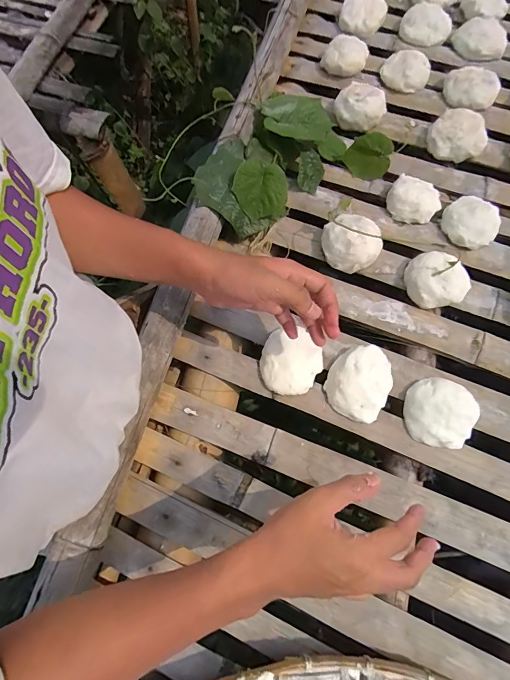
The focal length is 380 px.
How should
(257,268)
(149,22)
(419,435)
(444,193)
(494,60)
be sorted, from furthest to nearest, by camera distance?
1. (149,22)
2. (494,60)
3. (444,193)
4. (419,435)
5. (257,268)

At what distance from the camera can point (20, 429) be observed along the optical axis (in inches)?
8.58

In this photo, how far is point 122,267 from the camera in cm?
39.6

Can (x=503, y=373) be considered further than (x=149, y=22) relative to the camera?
No

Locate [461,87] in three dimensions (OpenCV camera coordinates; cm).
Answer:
(34.7, -42.4, 64.4)

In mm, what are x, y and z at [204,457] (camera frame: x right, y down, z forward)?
(-64, 150, 491)

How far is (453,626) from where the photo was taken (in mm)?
421

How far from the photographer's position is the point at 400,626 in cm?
42.2

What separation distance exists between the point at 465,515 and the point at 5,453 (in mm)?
480

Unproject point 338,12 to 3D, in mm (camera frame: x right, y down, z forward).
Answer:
(162, -638, 747)

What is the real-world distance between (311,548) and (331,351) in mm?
269

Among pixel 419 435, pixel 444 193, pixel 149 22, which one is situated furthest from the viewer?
pixel 149 22

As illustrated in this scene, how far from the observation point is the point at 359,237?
0.52 m

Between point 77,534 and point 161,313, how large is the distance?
264 mm

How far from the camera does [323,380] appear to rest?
1.707 feet

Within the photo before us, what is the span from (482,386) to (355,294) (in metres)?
0.20

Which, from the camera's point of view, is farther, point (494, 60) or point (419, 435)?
point (494, 60)

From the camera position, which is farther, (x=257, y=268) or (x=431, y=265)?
(x=431, y=265)

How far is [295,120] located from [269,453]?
1.609 feet

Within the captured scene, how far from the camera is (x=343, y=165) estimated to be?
0.63 metres

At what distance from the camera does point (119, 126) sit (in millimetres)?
1394

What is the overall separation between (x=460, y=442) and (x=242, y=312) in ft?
1.06

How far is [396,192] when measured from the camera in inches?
22.58
